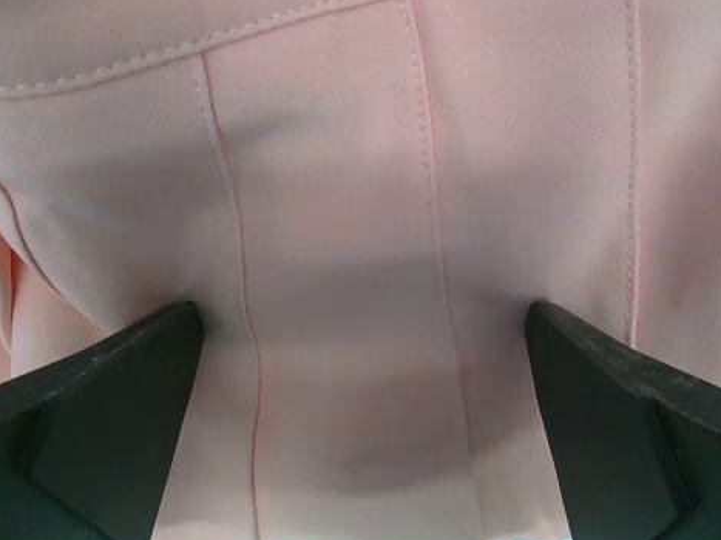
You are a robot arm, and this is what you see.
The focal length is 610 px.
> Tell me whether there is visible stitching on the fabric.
Yes, lines of stitching run along the fabric.
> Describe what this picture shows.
A close-up of pale pink fabric with stitched seams fills the view, with two dark gripper fingers reaching in from the lower left and lower right.
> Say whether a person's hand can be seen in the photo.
No, there is no person's hand in view.
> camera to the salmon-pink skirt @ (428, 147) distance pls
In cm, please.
Around 12.7cm.
